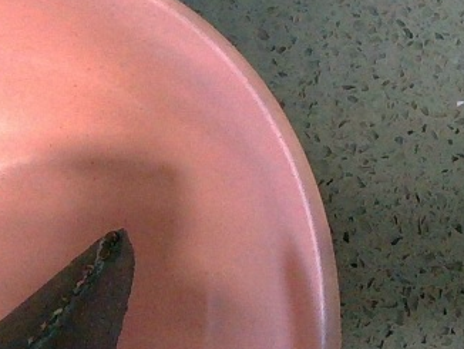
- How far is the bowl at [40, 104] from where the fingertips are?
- 8.3 cm in a straight line.
